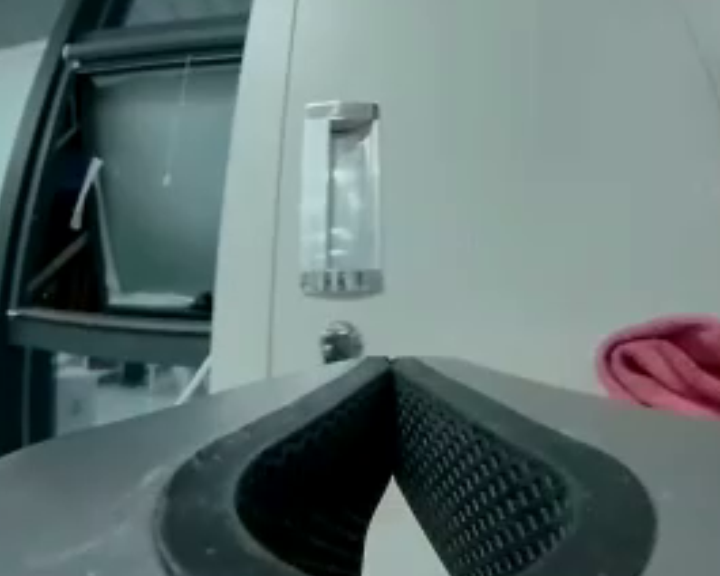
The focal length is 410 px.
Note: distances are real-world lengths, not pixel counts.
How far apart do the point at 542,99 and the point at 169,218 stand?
1174mm

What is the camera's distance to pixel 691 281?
196 millimetres

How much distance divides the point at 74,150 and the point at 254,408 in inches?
55.33

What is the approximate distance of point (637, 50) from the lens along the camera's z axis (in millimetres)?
207

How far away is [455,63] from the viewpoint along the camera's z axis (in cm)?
21.4

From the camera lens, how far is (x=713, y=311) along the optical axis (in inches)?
7.63

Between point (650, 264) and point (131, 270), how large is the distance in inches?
53.12

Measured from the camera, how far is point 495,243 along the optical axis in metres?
0.20

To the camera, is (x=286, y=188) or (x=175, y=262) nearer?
(x=286, y=188)

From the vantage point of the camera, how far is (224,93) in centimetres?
107.7

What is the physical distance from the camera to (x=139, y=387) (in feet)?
4.06

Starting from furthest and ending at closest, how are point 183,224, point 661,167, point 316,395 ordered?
1. point 183,224
2. point 661,167
3. point 316,395

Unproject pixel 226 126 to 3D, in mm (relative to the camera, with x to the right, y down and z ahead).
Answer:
(-393, -449, 1091)

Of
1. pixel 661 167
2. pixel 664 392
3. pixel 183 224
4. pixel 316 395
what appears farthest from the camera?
pixel 183 224

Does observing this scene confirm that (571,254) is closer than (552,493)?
No

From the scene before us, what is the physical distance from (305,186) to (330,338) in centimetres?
7.9

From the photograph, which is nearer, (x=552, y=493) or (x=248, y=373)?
(x=552, y=493)

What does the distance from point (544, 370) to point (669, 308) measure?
3.13 inches

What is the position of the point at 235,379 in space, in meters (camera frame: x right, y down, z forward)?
(-0.061, 0.047, 0.208)

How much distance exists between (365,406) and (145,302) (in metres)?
1.33

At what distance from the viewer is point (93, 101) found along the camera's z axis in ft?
3.65

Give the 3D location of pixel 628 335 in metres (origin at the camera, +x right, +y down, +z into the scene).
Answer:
(0.103, 0.024, 0.147)

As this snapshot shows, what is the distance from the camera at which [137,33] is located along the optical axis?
975 millimetres
